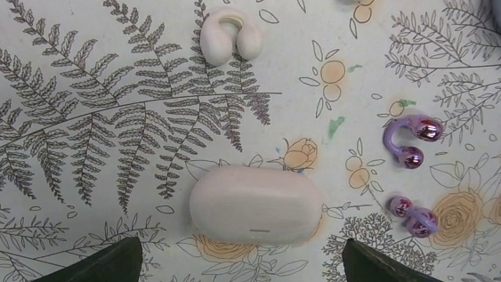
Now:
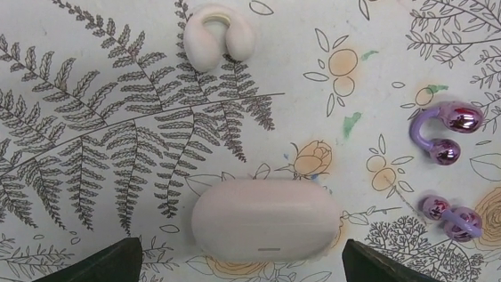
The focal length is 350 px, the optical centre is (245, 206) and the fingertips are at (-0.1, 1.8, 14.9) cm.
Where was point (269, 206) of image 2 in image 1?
[263, 191]
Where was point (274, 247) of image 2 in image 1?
[264, 229]
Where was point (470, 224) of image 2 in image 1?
[430, 221]
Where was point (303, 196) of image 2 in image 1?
[292, 185]
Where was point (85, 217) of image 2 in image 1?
[85, 192]
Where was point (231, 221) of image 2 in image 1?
[228, 202]
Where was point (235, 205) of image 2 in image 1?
[233, 187]
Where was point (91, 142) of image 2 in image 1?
[101, 120]
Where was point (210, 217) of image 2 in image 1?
[207, 198]
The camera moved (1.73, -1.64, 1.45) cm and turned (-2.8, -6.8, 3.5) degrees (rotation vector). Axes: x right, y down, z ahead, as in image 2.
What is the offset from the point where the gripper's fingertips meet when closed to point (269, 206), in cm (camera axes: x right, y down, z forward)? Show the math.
In image 1: (263, 191)
Lens distortion: small
With the camera's turn undone = (263, 191) rotated by (2.8, 6.8, -3.5) degrees = (304, 171)
Shift in x = 304 - 269 = 35 px
Pixels from centre = 304 - 245 = 59 px
Depth = (focal length × move right - pixels from centre × move ahead) / shift = (350 × 1.73 - 59 × 1.45) / 35 = (605.5 - 85.55) / 35 = 519.95 / 35 = 14.9 cm
Right of the camera = (x - centre x) × depth / focal length = (269 - 245) × 14.9 / 350 = 1.0 cm
Down from the camera = (y - centre y) × depth / focal length = (206 - 206) × 14.9 / 350 = 0.0 cm
From the fingertips = (right, down, depth) - fingertips = (1.0, 0.0, 14.9) - (-0.1, 1.8, 14.9) = (1.1, -1.8, 0.0) cm
Between the fingers? maybe
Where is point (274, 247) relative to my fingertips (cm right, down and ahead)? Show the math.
In image 1: (264, 229)
Lens distortion: small
With the camera's turn undone = (264, 229) rotated by (2.8, 6.8, -3.5) degrees = (307, 210)
Shift in y = 210 - 247 = -37 px
Pixels from centre = 210 - 206 = 4 px
Depth = (focal length × move down - pixels from centre × move ahead) / shift = (350 × (-1.64) - 4 × 1.45) / (-37) = (-574 - 5.8) / (-37) = -579.8 / (-37) = 15.7 cm
Right of the camera = (x - centre x) × depth / focal length = (274 - 245) × 15.7 / 350 = 1.3 cm
Down from the camera = (y - centre y) × depth / focal length = (247 - 206) × 15.7 / 350 = 1.8 cm
From the fingertips = (right, down, depth) - fingertips = (1.3, 1.8, 15.7) - (-0.1, 1.8, 14.9) = (1.4, 0.0, 0.8) cm
Between the fingers? yes
